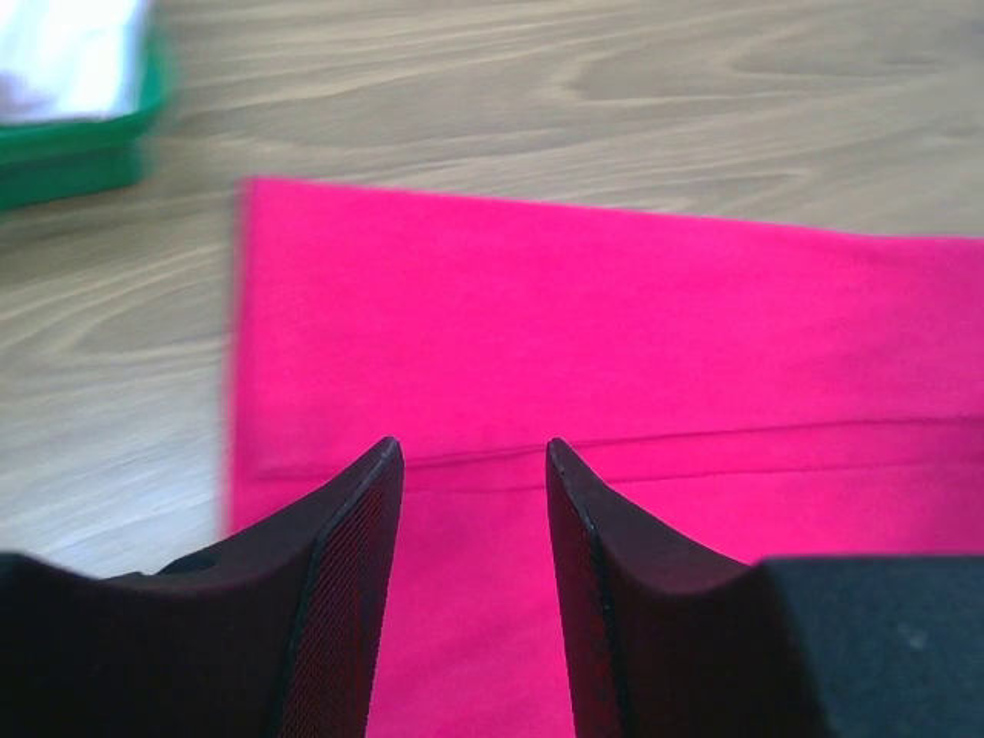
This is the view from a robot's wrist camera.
<question>What's the spacing between the jaw tips and the white cloth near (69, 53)?</question>
<answer>0.141 meters</answer>
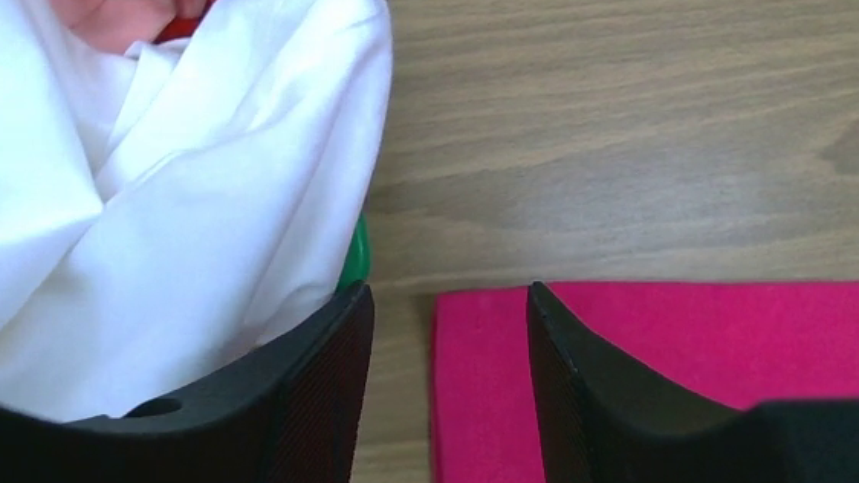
<question>What's the spacing between the jaw tips and the white cloth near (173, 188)?</question>
<answer>0.066 meters</answer>
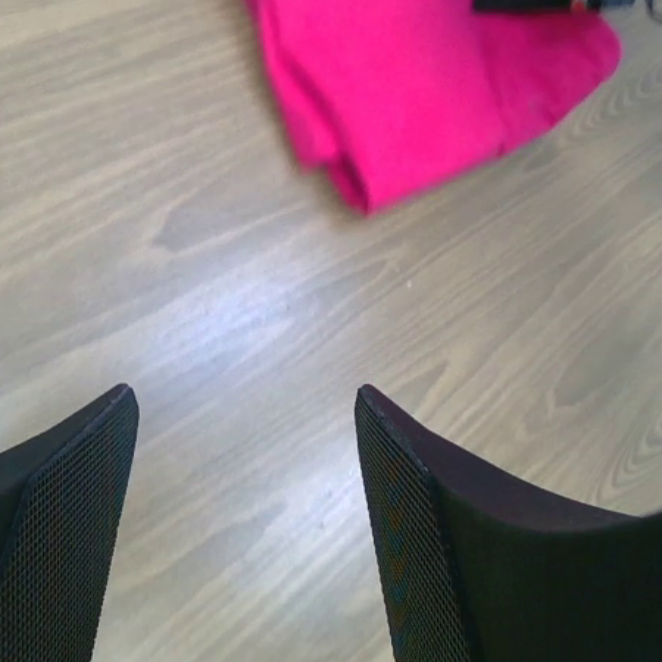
<question>What's the spacing between the jaw tips and the cloth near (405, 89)?</question>
<answer>0.282 meters</answer>
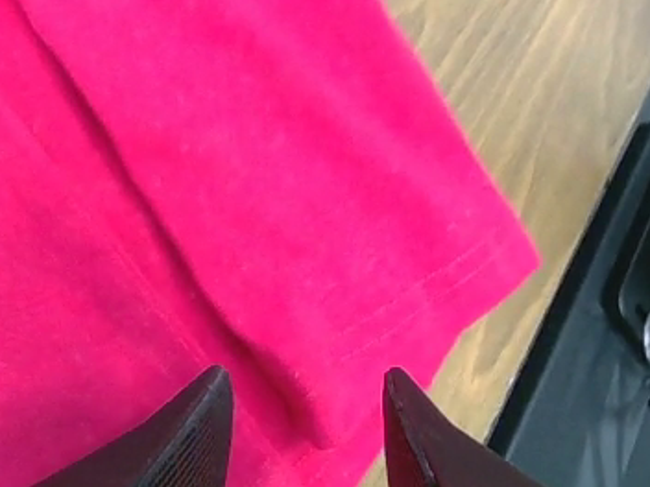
<question>What's the spacing between the jaw tips and the cloth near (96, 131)?</question>
<answer>0.077 meters</answer>
